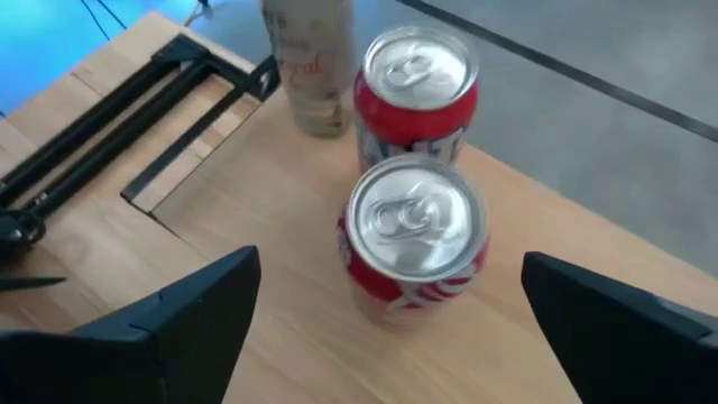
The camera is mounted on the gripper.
As seen in the frame, on which horizontal side of the white can located at <310, 24> are the fingertips?
right
If the robot picked up the white can located at <310, 24>, which way would it have to carry it in the image to reach the Coca-Cola can located at <412, 226>, down or up?
down
So if the arm pushes the gripper 20 cm forward, do the fingertips end up past the white can located at <310, 24> or not? Reply YES or NO.
YES
